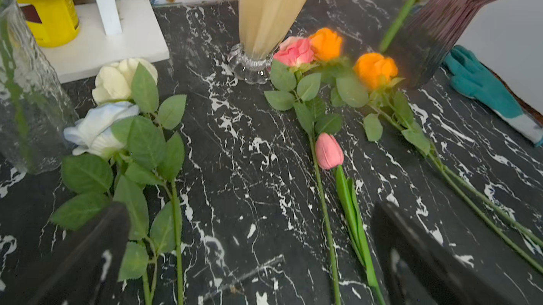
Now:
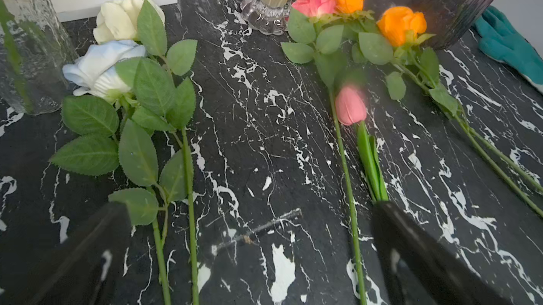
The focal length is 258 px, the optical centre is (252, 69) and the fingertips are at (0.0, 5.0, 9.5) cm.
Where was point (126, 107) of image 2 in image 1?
[120, 163]
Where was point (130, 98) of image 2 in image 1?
[124, 154]
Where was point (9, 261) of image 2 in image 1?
out of view
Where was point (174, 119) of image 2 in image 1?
[164, 171]
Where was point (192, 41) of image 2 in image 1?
[182, 96]
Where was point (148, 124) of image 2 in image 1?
[139, 179]
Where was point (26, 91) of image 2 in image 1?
[30, 154]
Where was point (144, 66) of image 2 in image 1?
[137, 124]
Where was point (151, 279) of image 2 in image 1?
out of view
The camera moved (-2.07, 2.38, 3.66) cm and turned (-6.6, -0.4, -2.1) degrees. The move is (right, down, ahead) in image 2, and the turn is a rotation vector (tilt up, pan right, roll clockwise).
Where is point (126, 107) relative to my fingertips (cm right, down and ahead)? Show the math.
In image 1: (120, 163)
Lens distortion: small, but non-square pixels can throw off triangulation
Depth by eye ≈ 27.3 cm
Right of the camera ≈ -13.3 cm
Down from the camera ≈ 3.8 cm
From the fingertips = (right, down, depth) - fingertips = (-13.3, 3.8, 27.3) - (0.0, 5.0, 9.5) = (-13.3, -1.2, 17.8) cm
Would the fingertips close on that exact spot? no
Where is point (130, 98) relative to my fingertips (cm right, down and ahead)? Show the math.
In image 1: (124, 154)
Lens distortion: small, but non-square pixels can throw off triangulation
Depth by eye ≈ 27.2 cm
Right of the camera ≈ -12.9 cm
Down from the camera ≈ 2.8 cm
From the fingertips = (right, down, depth) - fingertips = (-12.9, 2.8, 27.2) - (0.0, 5.0, 9.5) = (-12.9, -2.2, 17.7) cm
Would the fingertips close on that exact spot? no
